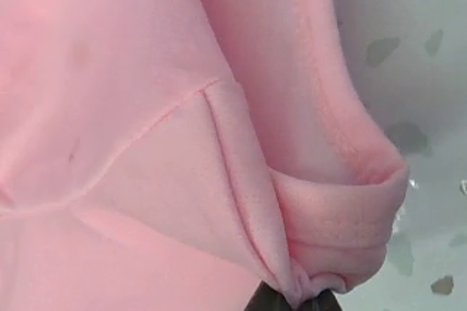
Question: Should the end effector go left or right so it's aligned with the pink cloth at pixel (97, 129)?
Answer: Should be left.

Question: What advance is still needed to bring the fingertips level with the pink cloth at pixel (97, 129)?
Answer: About 4.4 centimetres.

